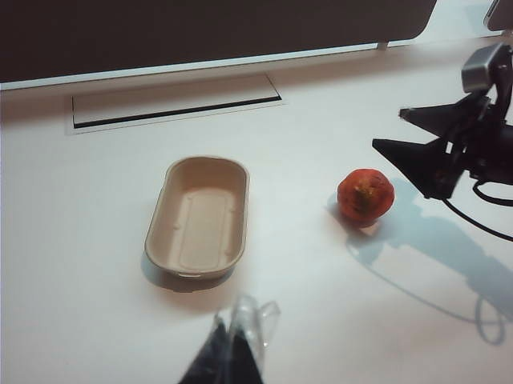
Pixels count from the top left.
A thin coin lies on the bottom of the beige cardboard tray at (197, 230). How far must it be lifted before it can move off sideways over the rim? 2 inches
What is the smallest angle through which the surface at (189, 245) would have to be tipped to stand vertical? 89°
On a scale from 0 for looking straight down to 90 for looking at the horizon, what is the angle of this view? 42°
